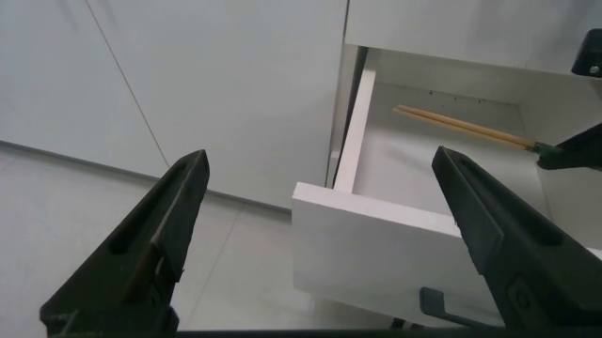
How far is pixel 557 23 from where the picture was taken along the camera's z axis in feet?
0.980

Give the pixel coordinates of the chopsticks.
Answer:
(461, 127)

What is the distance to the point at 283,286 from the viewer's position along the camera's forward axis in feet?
2.196

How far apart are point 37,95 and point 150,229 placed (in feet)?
2.421

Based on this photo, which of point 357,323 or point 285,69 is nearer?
point 285,69

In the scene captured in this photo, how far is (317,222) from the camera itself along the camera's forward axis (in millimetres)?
254

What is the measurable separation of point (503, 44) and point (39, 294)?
0.953 metres

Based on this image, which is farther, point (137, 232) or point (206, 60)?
point (206, 60)

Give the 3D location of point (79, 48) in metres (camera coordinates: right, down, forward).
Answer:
(-0.348, -0.200, 0.483)

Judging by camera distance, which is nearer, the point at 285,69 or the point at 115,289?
the point at 115,289

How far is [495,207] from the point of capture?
0.090 m

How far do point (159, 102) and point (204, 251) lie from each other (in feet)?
1.186

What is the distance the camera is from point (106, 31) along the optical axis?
17.46 inches

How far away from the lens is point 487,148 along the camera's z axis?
0.503m

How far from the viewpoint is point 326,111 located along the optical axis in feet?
1.465

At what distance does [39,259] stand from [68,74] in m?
0.456

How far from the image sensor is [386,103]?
22.38 inches

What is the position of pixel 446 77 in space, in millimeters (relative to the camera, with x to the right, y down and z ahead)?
(284, -181, 569)
